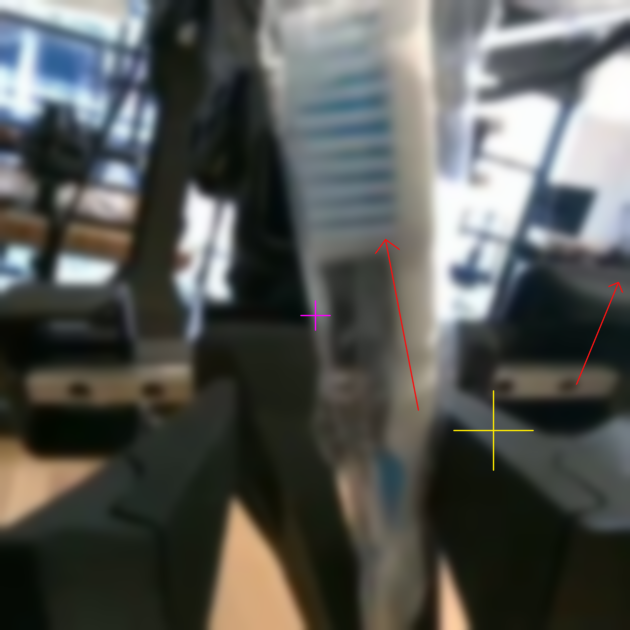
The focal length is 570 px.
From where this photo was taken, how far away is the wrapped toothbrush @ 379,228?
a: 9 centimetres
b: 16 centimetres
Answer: a
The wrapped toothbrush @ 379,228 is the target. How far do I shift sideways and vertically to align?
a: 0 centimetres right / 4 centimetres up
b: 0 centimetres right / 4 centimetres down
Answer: a
